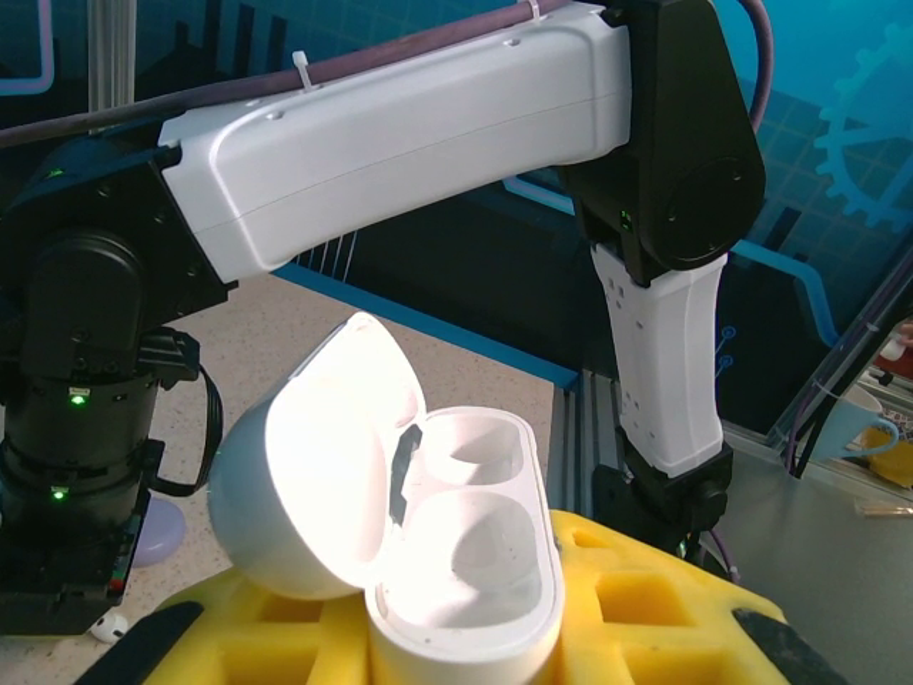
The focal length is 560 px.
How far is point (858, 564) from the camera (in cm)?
61.1
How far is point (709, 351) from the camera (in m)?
0.351
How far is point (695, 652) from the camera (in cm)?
6.2
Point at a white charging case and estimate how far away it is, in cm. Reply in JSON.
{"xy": [328, 505], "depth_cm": 6.7}
